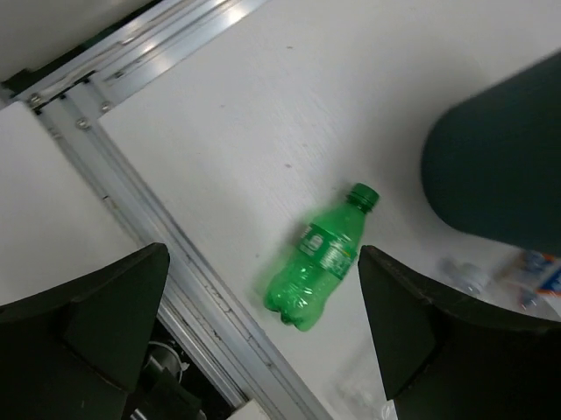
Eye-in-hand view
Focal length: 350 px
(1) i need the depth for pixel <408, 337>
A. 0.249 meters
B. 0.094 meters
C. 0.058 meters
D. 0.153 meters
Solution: B
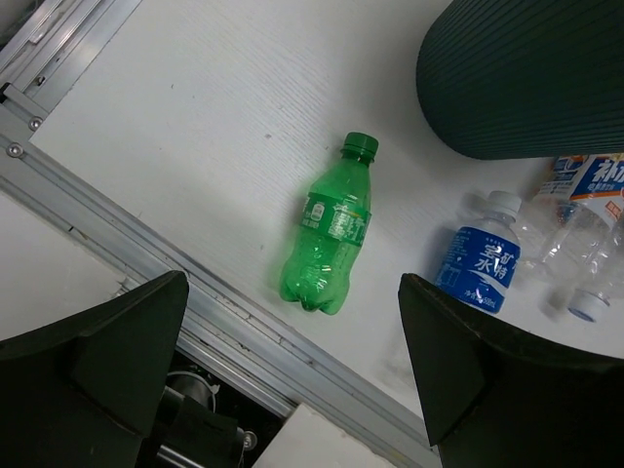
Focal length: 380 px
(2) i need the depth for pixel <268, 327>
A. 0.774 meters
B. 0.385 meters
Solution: B
